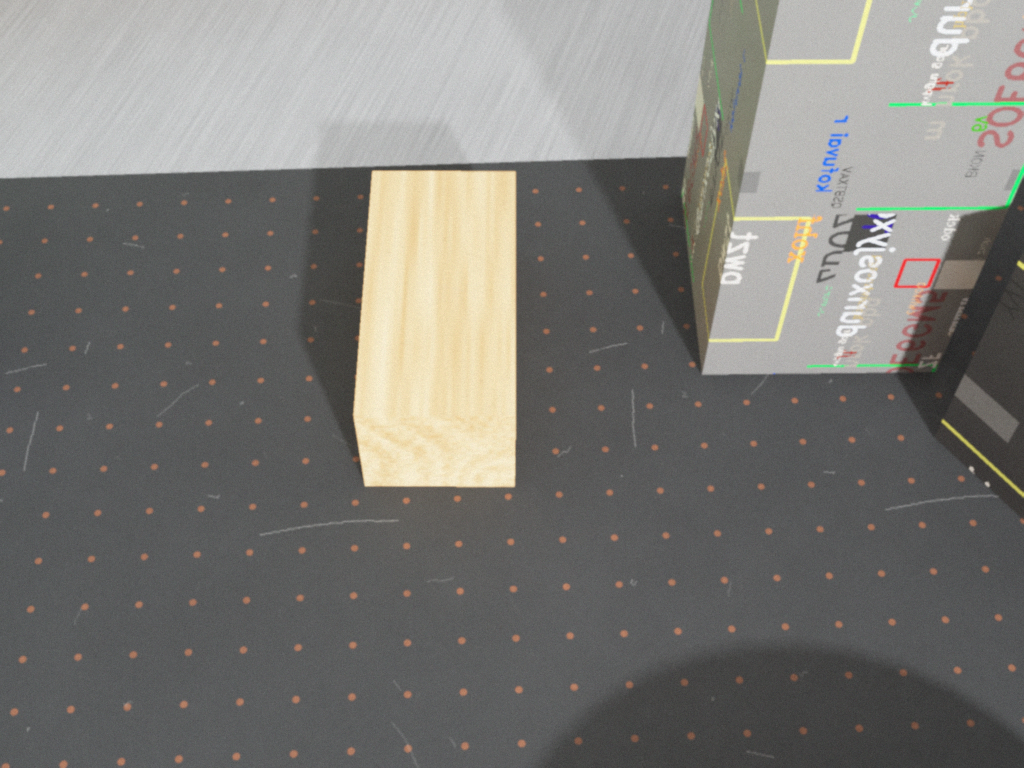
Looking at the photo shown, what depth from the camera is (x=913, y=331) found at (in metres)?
0.401

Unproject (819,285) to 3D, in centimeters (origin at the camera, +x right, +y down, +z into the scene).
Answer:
(8.5, -2.7, 38.3)

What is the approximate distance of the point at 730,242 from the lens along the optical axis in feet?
1.205

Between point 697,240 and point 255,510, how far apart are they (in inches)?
6.09

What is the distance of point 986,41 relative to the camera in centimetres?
31.1

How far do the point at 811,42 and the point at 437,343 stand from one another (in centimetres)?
12.9

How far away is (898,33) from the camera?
30.9 centimetres

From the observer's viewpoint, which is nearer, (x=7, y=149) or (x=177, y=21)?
(x=7, y=149)

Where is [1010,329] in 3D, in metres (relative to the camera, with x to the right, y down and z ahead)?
(0.127, -0.014, 0.354)

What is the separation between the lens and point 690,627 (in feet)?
1.221

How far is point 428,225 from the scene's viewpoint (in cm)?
40.3

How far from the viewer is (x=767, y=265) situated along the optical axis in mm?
375

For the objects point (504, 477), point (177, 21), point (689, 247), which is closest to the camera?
point (504, 477)

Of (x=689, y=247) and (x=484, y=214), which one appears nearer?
(x=484, y=214)

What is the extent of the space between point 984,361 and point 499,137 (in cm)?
18.4

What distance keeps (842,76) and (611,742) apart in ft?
0.568

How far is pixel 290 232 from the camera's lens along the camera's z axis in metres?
0.449

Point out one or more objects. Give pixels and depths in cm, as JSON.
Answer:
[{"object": "block", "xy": [438, 331], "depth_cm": 38.1}]
